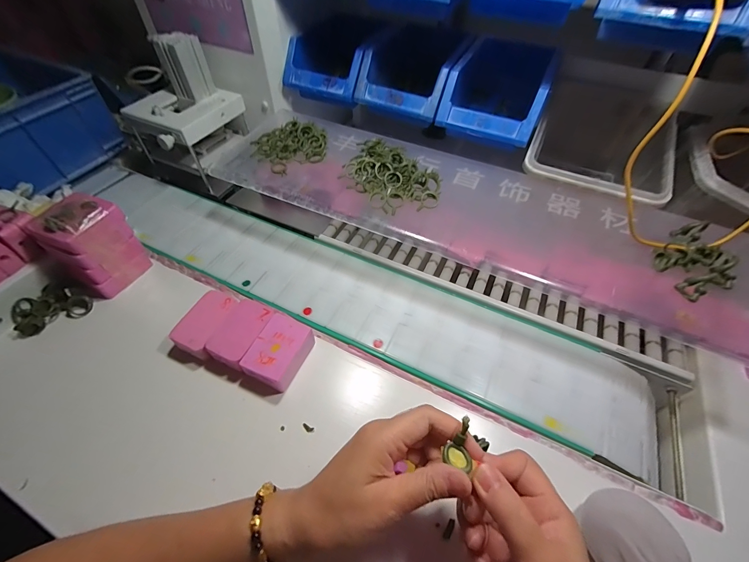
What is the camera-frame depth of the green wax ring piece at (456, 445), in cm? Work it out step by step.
Edges: (464, 416), (469, 474)
True size across the line of sight: about 3.9 cm
Apparent size = sqrt((469 - 464)^2 + (474 - 416)^2) = 58 px
Focal length: about 330 px
Depth = focal length * true size / apparent size = 330 * 3.9 / 58 = 22.2 cm
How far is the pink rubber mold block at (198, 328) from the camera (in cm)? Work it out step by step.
Edges: (218, 290), (185, 352)
True size across the line of sight: about 8.0 cm
Apparent size = sqrt((218 - 185)^2 + (352 - 290)^2) = 70 px
Depth = focal length * true size / apparent size = 330 * 8.0 / 70 = 37.7 cm
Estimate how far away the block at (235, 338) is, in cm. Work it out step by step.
Edges: (256, 301), (219, 361)
True size across the line of sight: about 7.8 cm
Apparent size = sqrt((256 - 219)^2 + (361 - 301)^2) = 70 px
Depth = focal length * true size / apparent size = 330 * 7.8 / 70 = 36.8 cm
